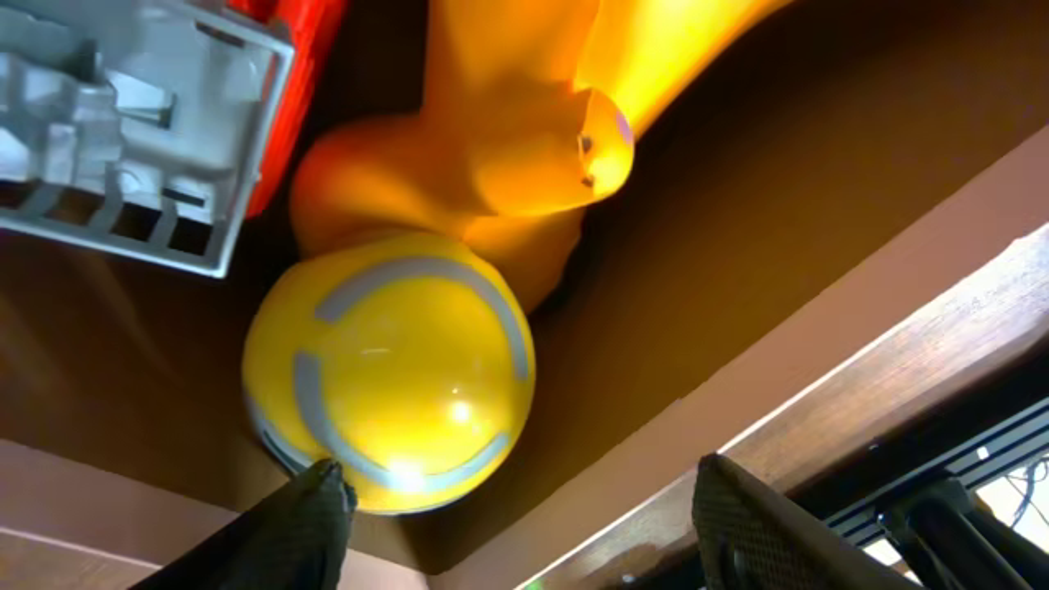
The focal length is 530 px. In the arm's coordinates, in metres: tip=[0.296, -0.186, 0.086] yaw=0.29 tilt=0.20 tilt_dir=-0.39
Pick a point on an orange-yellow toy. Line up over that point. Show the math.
Orange-yellow toy: at (443, 194)
Spot straight below the gripper: (512, 436)
Offset right in the image ≈ -0.010 m
Offset up in the image ≈ 0.040 m
Image right, in the arm's axes = (cos(yaw), sin(yaw)) = (cos(0.29), sin(0.29)) = (0.958, 0.286)
Image up, in the arm's axes = (-sin(yaw), cos(yaw)) = (-0.286, 0.958)
Move = offset right · image right + offset up · image up = -0.010 · (0.958, 0.286) + 0.040 · (-0.286, 0.958) = (-0.021, 0.035) m
New position = tip + move = (0.296, -0.186) + (-0.021, 0.035) = (0.275, -0.151) m
Length of the move = √((-0.021)² + 0.035²) = 0.041 m
Lined up to begin with (within 0.02 m)? 0.041 ≥ 0.02, so no
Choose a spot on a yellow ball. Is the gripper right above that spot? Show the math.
Yellow ball: at (390, 358)
Spot straight below the gripper: (512, 436)
Offset right in the image ≈ -0.022 m
Offset up in the image ≈ 0.018 m
Image right, in the arm's axes = (cos(yaw), sin(yaw)) = (cos(0.29), sin(0.29)) = (0.958, 0.286)
Image up, in the arm's axes = (-sin(yaw), cos(yaw)) = (-0.286, 0.958)
Move = offset right · image right + offset up · image up = -0.022 · (0.958, 0.286) + 0.018 · (-0.286, 0.958) = (-0.026, 0.011) m
New position = tip + move = (0.296, -0.186) + (-0.026, 0.011) = (0.270, -0.175) m
Length of the move = √((-0.026)² + 0.011²) = 0.028 m
Lined up (within 0.02 m)? 0.028 ≥ 0.02, so no
